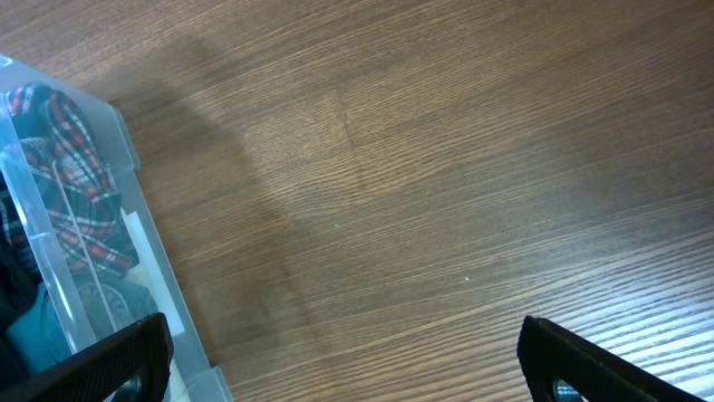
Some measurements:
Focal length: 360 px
Query: Find the distance between pixel (295, 145) and the camera. In mm, please.
Result: 328
Query: Tell me if pixel (333, 256) is nearer to the camera than 700 mm. True or false?
Result: True.
Query: In this picture, how far from the camera is pixel (567, 69)? In mm, please.
Result: 299
Query: Distance of pixel (646, 120) from the lens? In mm, please.
Result: 291
Query: How far off is pixel (333, 256) from pixel (569, 122)? In mm, please.
Result: 230
Query: I want to know how far pixel (514, 19) is from the camera. In mm, please.
Result: 303
Query: I want to know how far pixel (263, 209) is from the camera. In mm, please.
Result: 332
